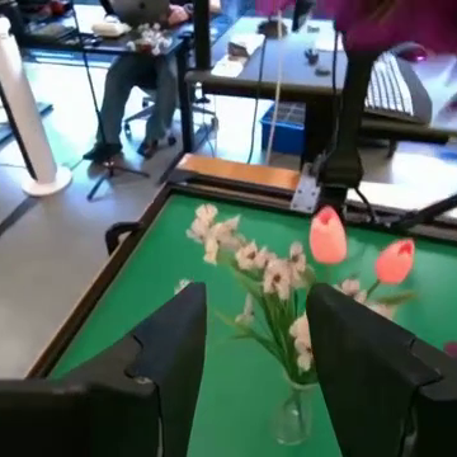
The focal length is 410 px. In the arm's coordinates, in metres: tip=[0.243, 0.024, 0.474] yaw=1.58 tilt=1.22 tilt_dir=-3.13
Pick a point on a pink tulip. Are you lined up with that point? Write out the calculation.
Pink tulip: at (329, 239)
Spot straight below the gripper: below the image
Error right in the image ≈ 0.088 m
Error up in the image ≈ 0.205 m
Image right, in the arm's axes = (cos(yaw), sin(yaw)) = (cos(1.58), sin(1.58)) = (-0.009, 1.000)
Image up, in the arm's axes = (-sin(yaw), cos(yaw)) = (-1.000, -0.009)
Move = error right × image right + error up × image up = 0.088 × (-0.009, 1.000) + 0.205 × (-1.000, -0.009) = (-0.206, 0.086) m
Target = tip + move = (0.243, 0.024) + (-0.206, 0.086) = (0.037, 0.110) m
Length of the move = √((-0.206)² + 0.086²) = 0.223 m
Lined up (within 0.02 m)? 0.223 ≥ 0.02, so no
